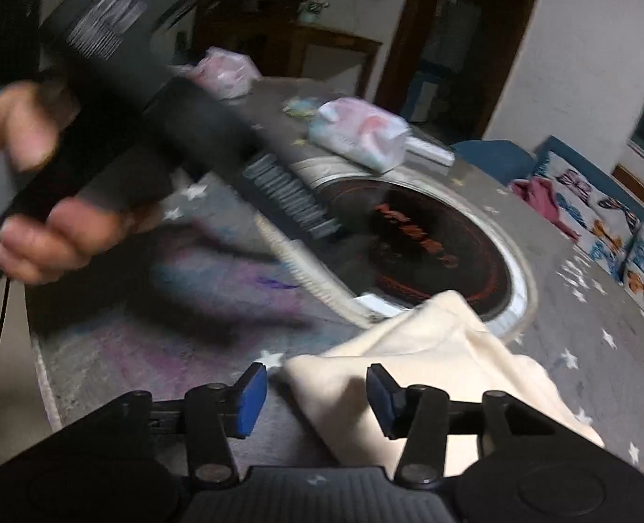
Prompt: What is the depth value of the spot at (345,25)?
Response: The camera is 222 cm from the spot at (345,25).

Prompt: Between the spot at (550,345) and the spot at (176,94), how far is it?
Response: About 35 cm.

Prompt: How far do you reckon the spot at (64,167) is from the spot at (354,69)?
Response: Just about 265 cm.

Prompt: Find how much deeper the spot at (550,345) is than the spot at (64,167) in this image.
Response: Depth difference is 18 cm.

Prompt: From the camera's point of view, is the spot at (231,349) more than 49 cm away?
Response: no

